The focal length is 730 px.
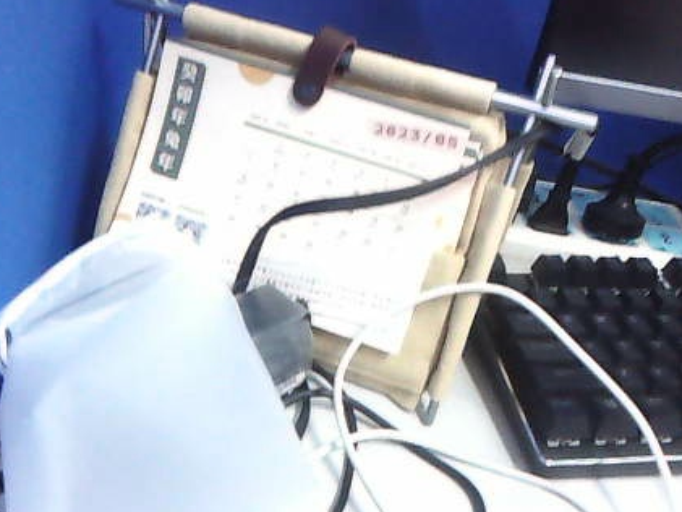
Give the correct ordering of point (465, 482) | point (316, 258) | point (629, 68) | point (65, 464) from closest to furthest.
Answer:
point (65, 464)
point (465, 482)
point (316, 258)
point (629, 68)

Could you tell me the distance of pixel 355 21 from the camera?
0.52 metres

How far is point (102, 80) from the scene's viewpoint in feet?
1.37

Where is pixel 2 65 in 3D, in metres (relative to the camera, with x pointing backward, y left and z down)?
(-0.288, 0.130, -0.073)

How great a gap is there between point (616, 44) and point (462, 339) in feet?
0.57

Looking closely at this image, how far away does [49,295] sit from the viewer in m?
0.33

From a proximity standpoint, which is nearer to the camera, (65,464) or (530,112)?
(65,464)

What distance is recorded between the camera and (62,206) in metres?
0.38

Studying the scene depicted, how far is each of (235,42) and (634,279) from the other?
0.841 feet

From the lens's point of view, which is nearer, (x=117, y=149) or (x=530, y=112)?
(x=530, y=112)

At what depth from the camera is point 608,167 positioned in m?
0.52

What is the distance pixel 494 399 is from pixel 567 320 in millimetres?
56

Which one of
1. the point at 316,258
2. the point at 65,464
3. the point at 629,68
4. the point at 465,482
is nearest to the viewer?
the point at 65,464

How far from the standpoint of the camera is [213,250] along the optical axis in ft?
1.20

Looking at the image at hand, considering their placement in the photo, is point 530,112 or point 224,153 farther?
point 224,153

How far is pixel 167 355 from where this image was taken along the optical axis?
28.8 cm

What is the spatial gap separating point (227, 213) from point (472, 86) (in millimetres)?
133

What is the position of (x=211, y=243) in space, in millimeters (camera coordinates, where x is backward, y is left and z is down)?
(-366, 64, -6)

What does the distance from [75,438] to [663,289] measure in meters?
0.33

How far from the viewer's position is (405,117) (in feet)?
1.13

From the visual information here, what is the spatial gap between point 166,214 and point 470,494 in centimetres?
19.8

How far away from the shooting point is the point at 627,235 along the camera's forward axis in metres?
0.48

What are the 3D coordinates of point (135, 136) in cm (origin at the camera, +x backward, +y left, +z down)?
(-37.5, 10.4, -6.0)
